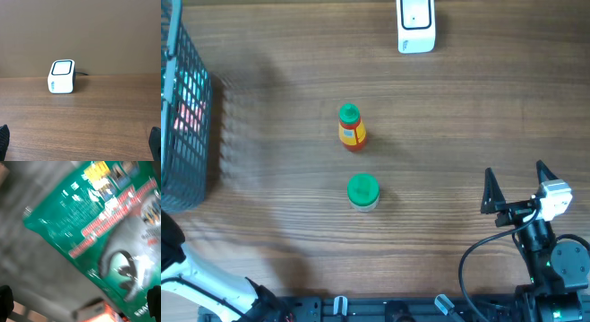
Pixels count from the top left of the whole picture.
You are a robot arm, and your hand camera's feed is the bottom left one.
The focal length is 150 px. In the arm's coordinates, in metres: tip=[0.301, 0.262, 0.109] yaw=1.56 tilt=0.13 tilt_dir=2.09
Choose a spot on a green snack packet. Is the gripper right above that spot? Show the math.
Green snack packet: pixel (117, 236)
Going straight down, the gripper lands at: (73, 244)
Gap right in the picture: about 0.052 m
Gap up in the picture: about 0.009 m
Picture right, in the arm's axes = (cos(yaw), sin(yaw)) = (cos(1.56), sin(1.56)) = (0.011, 1.000)
Picture up, in the arm's axes = (-sin(yaw), cos(yaw)) = (-1.000, 0.011)
Move = gap right * picture right + gap up * picture up = 0.052 * (0.011, 1.000) + 0.009 * (-1.000, 0.011) = (-0.008, 0.052) m
New position = tip + move = (0.301, 0.262) + (-0.008, 0.052) = (0.293, 0.314) m
Length of the move = sqrt((-0.008)^2 + 0.052^2) = 0.053 m
Lined up (within 0.02 m)? 0.053 >= 0.02, so no
